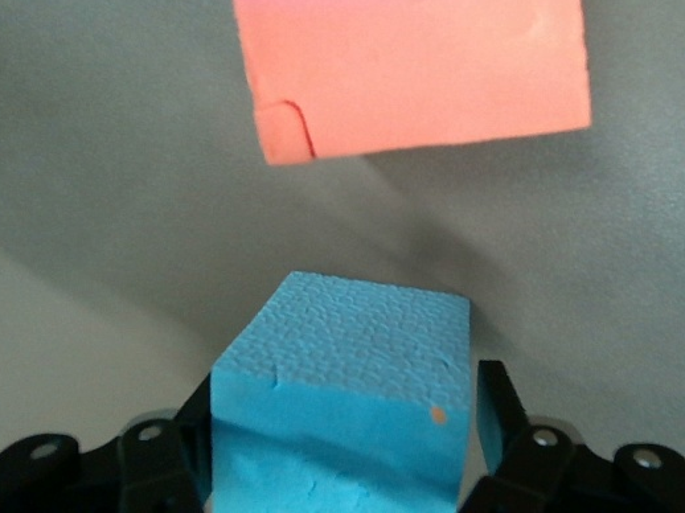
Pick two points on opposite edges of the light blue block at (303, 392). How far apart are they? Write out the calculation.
Actual span ≈ 5.9 cm
Opposite edges: (212, 392), (470, 392)
Span in the image = 470 − 212 = 258 px
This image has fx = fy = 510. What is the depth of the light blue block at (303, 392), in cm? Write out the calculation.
Distance from the camera = focal length × actual span / span in the image = 510 × 5.9 / 258 = 11.7 cm
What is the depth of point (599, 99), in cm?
14.7
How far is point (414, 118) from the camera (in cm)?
9.5
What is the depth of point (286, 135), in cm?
9.9
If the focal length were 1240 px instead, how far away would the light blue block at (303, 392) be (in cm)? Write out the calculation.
Distance from the camera = focal length × actual span / span in the image = 1240 × 5.9 / 258 = 28.4 cm
